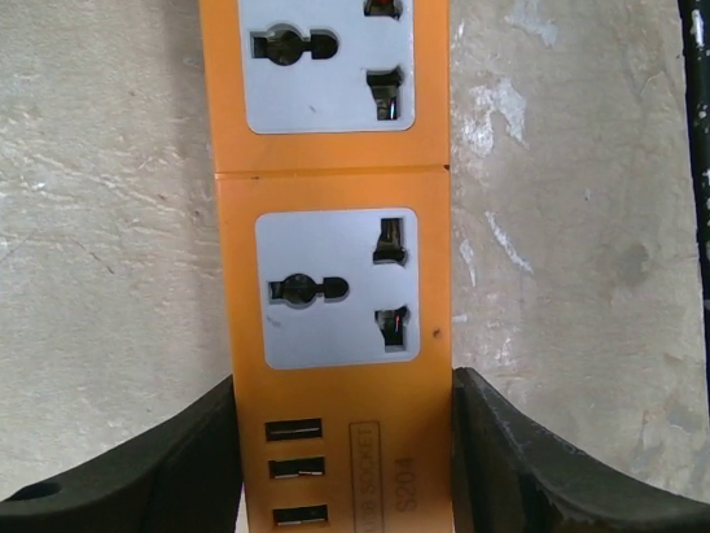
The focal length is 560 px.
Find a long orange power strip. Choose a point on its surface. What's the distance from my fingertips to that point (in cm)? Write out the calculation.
Where the fingertips would meet: at (358, 378), depth ≈ 14.8 cm
Long orange power strip: at (329, 165), depth ≈ 11.2 cm
Ahead = object depth − fingertip depth = 11.2 − 14.8 = -3.6 cm
Right of the fingertips ≈ -0.4 cm
Down from the fingertips ≈ -4.9 cm
Straight-line distance = √(ahead² + right² + down²) = √((-3.6)² + (-0.4)² + (-4.9)²) = 6.1 cm
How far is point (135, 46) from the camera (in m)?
0.132
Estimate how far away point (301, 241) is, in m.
0.115
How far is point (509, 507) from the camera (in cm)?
9.1
